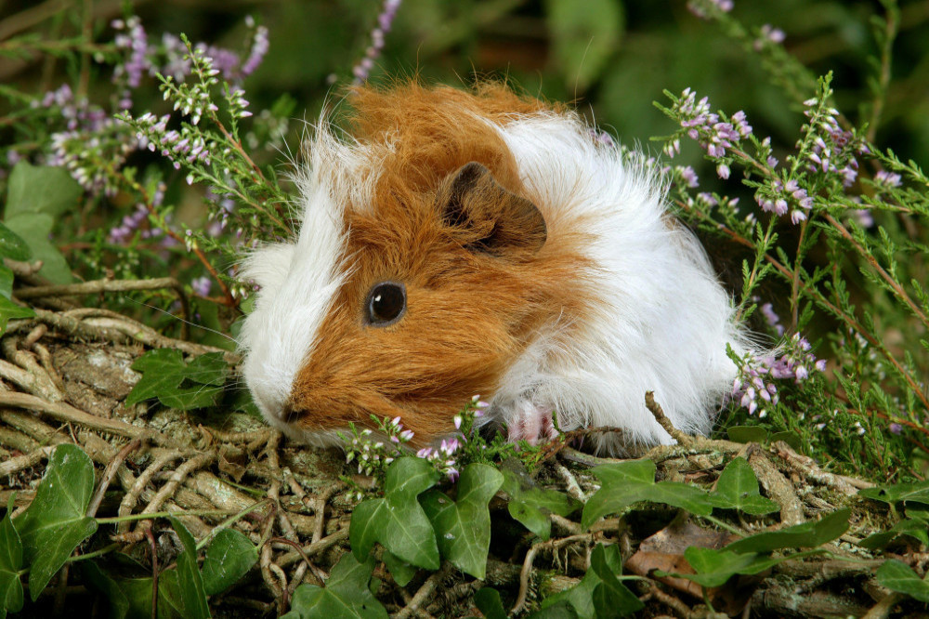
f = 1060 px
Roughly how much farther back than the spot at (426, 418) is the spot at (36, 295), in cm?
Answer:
About 6.1 cm.
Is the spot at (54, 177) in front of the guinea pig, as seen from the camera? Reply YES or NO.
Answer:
NO.
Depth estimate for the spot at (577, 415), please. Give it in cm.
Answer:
About 36.2 cm.
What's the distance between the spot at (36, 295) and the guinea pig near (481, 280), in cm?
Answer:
About 17.2 cm.
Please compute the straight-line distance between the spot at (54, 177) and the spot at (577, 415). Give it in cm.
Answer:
About 23.4 cm.
